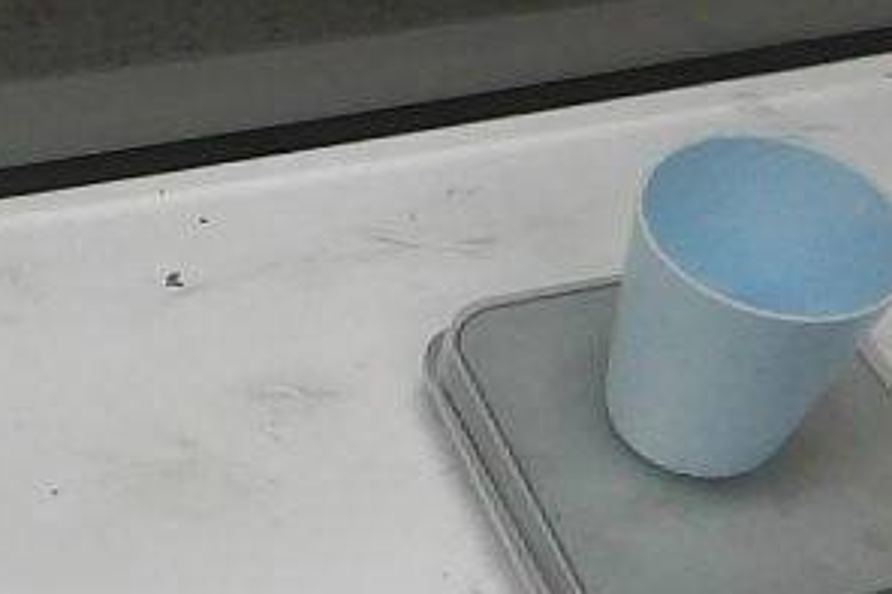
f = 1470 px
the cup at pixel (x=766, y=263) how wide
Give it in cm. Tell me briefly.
A gripper closing on the cup at pixel (x=766, y=263) needs an opening of about 6.9 centimeters.
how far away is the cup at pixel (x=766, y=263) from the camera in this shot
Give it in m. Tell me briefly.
From where the picture was taken, the cup at pixel (x=766, y=263) is about 0.448 meters away.
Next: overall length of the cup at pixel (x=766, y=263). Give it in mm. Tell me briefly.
A ruler laid along the cup at pixel (x=766, y=263) would read about 100 millimeters.
